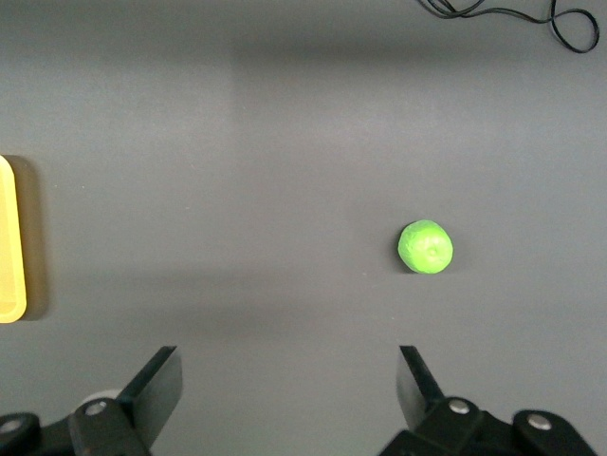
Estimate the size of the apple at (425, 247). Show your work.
Actual span ~ 8.0 cm
Edge pixels: (405, 227), (445, 268)
Apparent span = sqrt((445 - 405)**2 + (268 - 227)**2) = 57 px
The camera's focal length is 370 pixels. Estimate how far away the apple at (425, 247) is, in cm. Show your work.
Distance from the camera = focal length * actual span / apparent span = 370 * 8.0 / 57 = 51.9 cm
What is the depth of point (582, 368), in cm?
58.7
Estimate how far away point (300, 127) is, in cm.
54.1
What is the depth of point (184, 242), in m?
0.570
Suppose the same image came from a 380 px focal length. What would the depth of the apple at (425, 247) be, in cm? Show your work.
Distance from the camera = focal length * actual span / apparent span = 380 * 8.0 / 57 = 53.3 cm
